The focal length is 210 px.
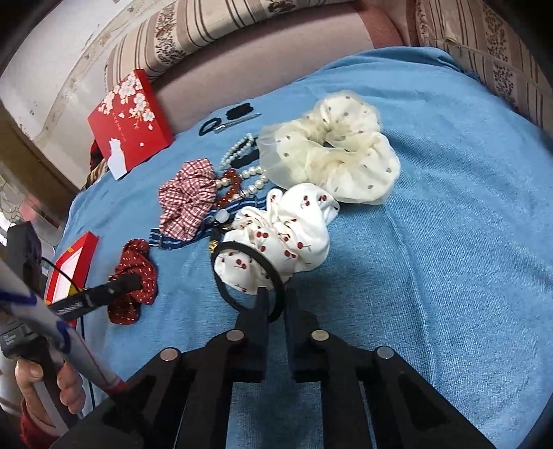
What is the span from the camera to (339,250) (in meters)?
0.138

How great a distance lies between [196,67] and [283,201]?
0.500m

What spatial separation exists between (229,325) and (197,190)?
0.420ft

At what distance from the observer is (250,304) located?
14.6cm

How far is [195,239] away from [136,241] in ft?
0.283

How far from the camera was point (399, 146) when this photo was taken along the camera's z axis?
0.502 ft

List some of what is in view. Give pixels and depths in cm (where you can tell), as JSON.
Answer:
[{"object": "cherry scrunchie", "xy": [276, 238], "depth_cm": 12.5}, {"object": "blue blanket", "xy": [432, 242], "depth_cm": 11.0}, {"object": "black hair band", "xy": [247, 276]}]

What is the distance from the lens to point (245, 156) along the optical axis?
0.763ft

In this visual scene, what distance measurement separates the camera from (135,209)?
0.995 feet

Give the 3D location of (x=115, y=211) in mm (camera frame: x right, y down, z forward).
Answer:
(-325, -55, 347)

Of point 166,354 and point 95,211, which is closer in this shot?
point 166,354

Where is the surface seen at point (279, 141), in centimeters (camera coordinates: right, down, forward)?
(0.5, -8.4, 17.1)

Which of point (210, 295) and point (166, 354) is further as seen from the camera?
point (210, 295)

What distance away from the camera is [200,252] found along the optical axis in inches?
7.64

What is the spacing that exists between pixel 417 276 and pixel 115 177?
693 millimetres

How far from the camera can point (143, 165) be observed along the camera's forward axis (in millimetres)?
426

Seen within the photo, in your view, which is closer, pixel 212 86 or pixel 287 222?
pixel 287 222

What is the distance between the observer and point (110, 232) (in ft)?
1.044
